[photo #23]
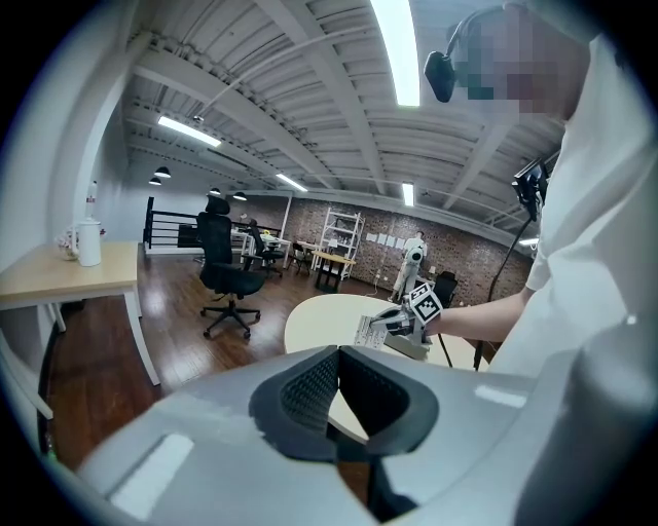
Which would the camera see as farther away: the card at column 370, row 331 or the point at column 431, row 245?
My answer is the point at column 431, row 245.

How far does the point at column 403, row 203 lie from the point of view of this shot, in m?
Roughly 3.86 metres.

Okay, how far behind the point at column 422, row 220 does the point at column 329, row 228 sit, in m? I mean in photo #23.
The point at column 329, row 228 sits 0.80 metres further back.

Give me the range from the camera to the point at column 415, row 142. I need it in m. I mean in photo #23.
1.90 metres from the camera.

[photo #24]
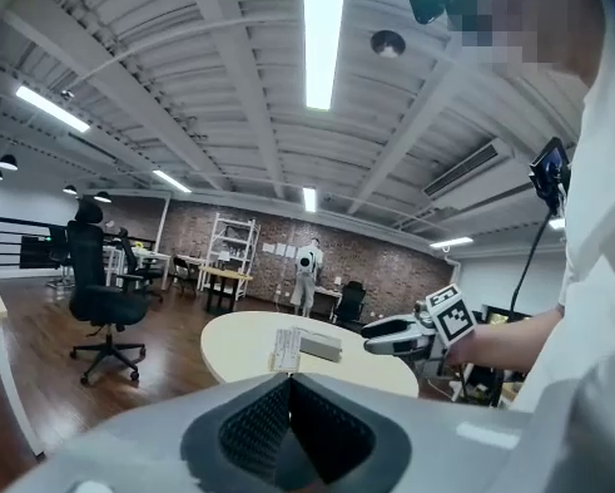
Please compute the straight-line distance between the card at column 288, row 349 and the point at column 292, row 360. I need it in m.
Best guess: 0.04 metres.

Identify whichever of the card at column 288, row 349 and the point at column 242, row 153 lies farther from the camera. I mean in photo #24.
the point at column 242, row 153

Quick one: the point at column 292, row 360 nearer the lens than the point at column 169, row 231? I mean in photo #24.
Yes.

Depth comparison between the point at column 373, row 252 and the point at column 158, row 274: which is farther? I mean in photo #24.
The more distant is the point at column 373, row 252.

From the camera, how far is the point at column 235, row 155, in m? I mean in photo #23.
Roughly 3.48 metres from the viewpoint.

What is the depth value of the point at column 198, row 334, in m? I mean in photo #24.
That's 1.98 metres.

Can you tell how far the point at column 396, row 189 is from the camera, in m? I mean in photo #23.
Its depth is about 3.75 metres.

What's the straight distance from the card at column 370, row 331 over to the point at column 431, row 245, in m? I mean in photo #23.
Straight line: 4.29 metres.

